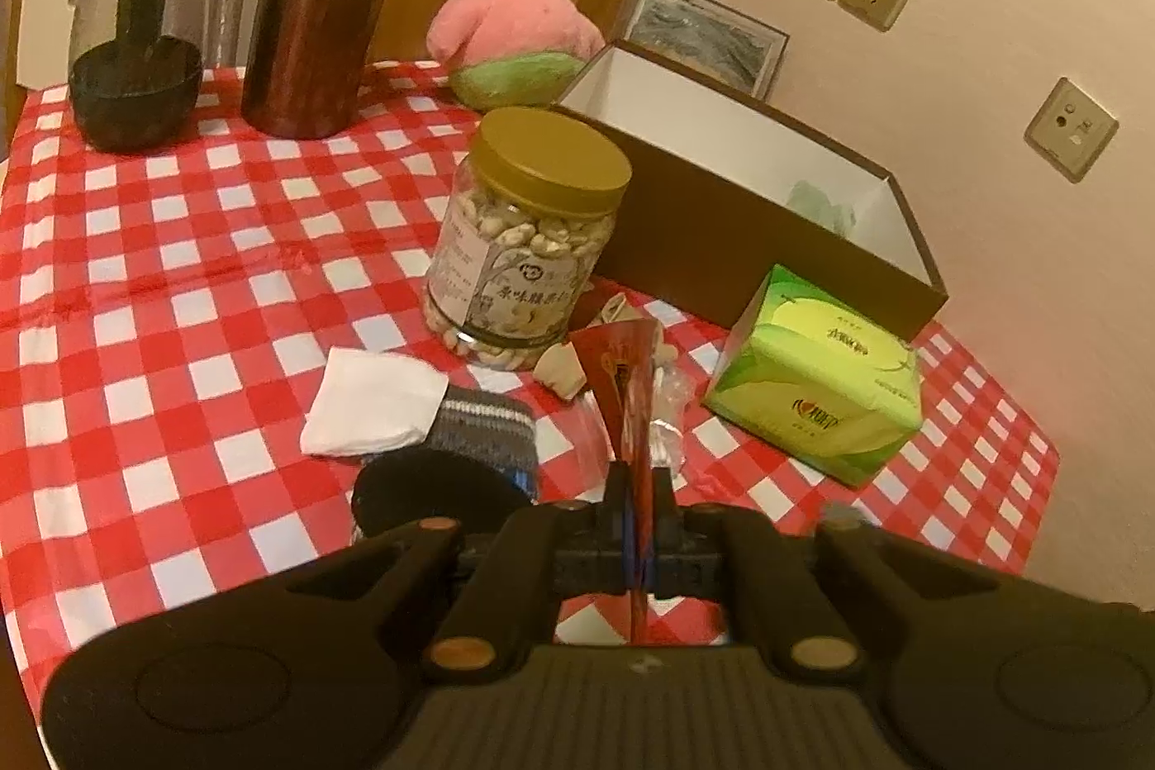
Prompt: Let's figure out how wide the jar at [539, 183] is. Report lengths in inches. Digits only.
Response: 3.6

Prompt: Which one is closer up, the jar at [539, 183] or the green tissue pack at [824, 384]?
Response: jar

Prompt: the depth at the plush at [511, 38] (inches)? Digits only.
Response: 21.6

